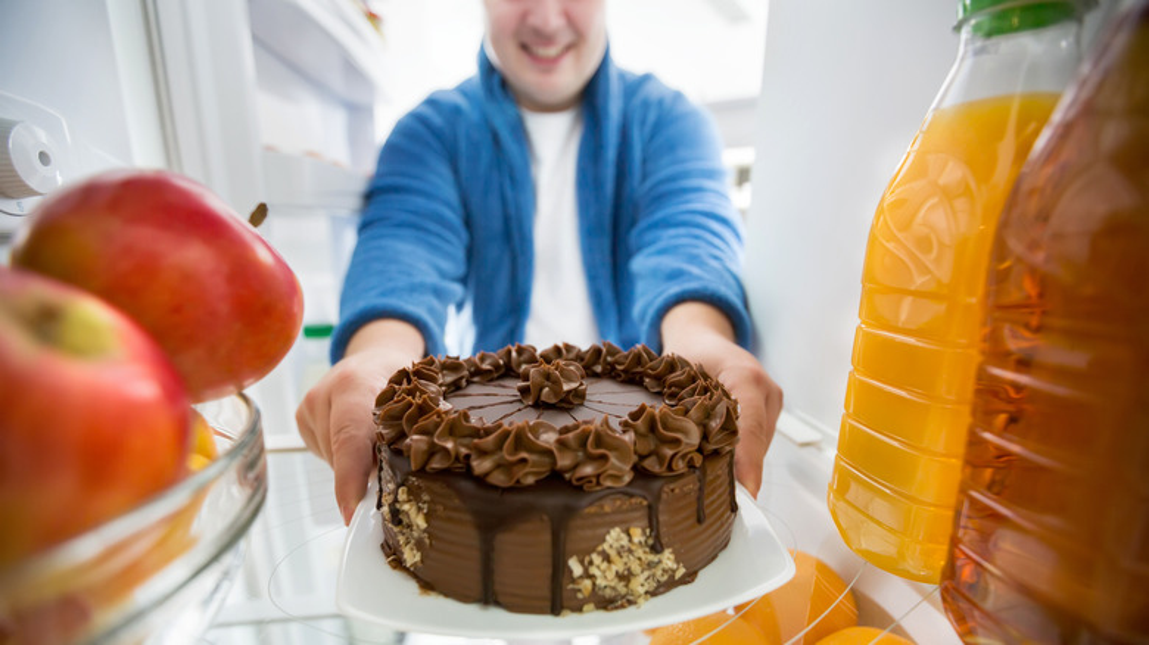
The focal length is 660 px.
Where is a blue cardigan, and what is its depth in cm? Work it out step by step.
Position in the image: (491, 214)
Endpoints: (358, 231), (729, 202)
Size in the image = sqrt((729 - 358)**2 + (231 - 202)**2) = 372 px
Real size ~ 42.3 cm
Distance = focal length * real size / size in the image = 660 * 42.3 / 372 = 75.0 cm
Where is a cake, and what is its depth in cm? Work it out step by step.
Position in the image: (554, 476)
Endpoints: (380, 479), (731, 473)
Size in the image = sqrt((731 - 380)**2 + (479 - 473)**2) = 351 px
Real size ~ 17.8 cm
Distance = focal length * real size / size in the image = 660 * 17.8 / 351 = 33.5 cm
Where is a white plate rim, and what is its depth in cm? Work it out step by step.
Position in the image: (553, 626)
Endpoints: (336, 595), (791, 573)
Size in the image = sqrt((791 - 336)**2 + (595 - 573)**2) = 456 px
Real size ~ 21.9 cm
Distance = focal length * real size / size in the image = 660 * 21.9 / 456 = 31.7 cm
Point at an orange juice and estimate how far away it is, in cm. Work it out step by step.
Position in the image: (927, 332)
Endpoints: (874, 561), (975, 102)
Size in the image = sqrt((975 - 874)**2 + (561 - 102)**2) = 470 px
Real size ~ 22.3 cm
Distance = focal length * real size / size in the image = 660 * 22.3 / 470 = 31.3 cm
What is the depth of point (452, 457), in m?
0.33
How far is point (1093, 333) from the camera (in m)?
0.21
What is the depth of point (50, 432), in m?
0.17
